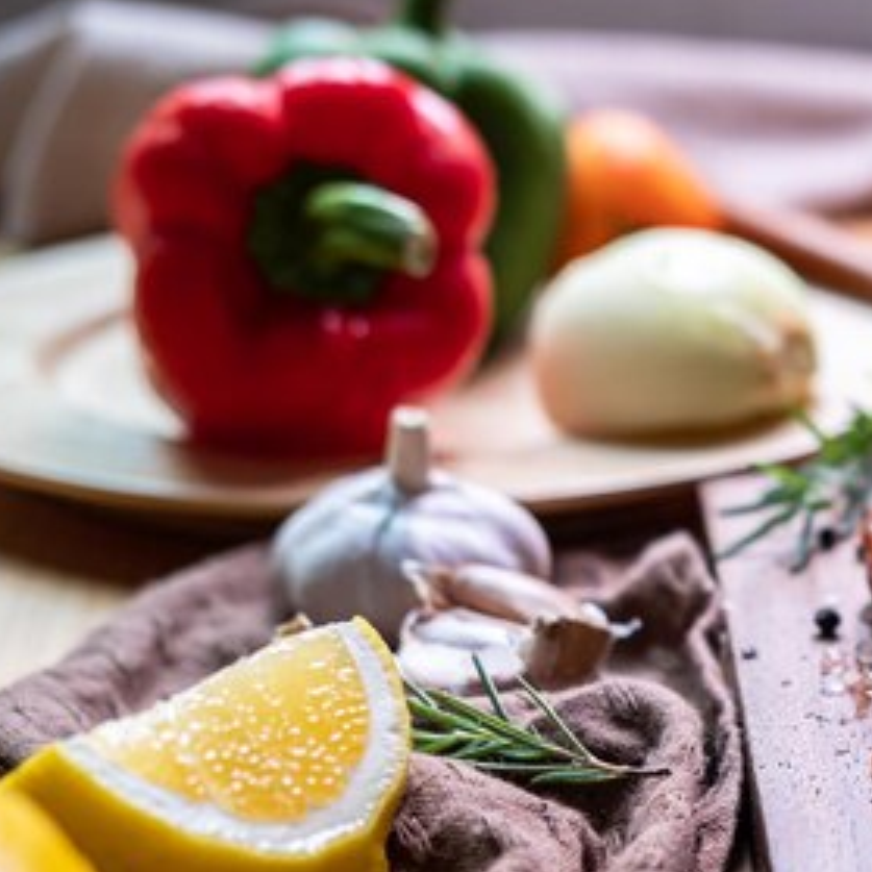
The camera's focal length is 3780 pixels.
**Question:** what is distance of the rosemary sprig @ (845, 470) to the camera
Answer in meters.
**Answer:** 0.884 meters

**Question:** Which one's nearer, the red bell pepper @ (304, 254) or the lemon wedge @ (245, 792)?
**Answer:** The lemon wedge

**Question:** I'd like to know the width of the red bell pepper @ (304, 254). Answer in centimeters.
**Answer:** 9.4 centimeters

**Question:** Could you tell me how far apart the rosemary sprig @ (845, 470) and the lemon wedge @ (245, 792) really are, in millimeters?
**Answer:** 238 millimeters

